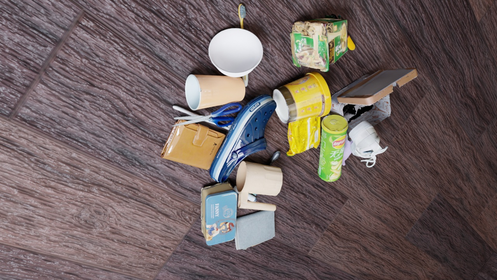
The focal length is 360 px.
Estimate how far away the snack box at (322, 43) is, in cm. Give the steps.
Opposite edges: (291, 43), (347, 43)
Real size parallel to the image plane ≈ 14.0 cm
Size in pixels = 347 - 291 = 56 px
Depth = focal length × real size / size in pixels = 360 × 14.0 / 56 = 90.0 cm
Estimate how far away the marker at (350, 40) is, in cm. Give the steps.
Opposite edges: (333, 13), (353, 50)
Real size parallel to the image plane ≈ 11.2 cm
Size in pixels = √((353 - 333)² + (50 - 13)²) = 42 px
Depth = focal length × real size / size in pixels = 360 × 11.2 / 42 = 96.0 cm
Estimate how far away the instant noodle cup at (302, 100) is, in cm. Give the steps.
Opposite edges: (275, 109), (331, 97)
Real size parallel to the image plane ≈ 14.6 cm
Size in pixels = √((331 - 275)² + (109 - 97)²) = 57 px
Depth = focal length × real size / size in pixels = 360 × 14.6 / 57 = 92.2 cm
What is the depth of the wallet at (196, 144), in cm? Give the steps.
Opposite edges: (169, 134), (216, 154)
Real size parallel to the image plane ≈ 12.4 cm
Size in pixels = √((216 - 169)² + (154 - 134)²) = 51 px
Depth = focal length × real size / size in pixels = 360 × 12.4 / 51 = 87.5 cm
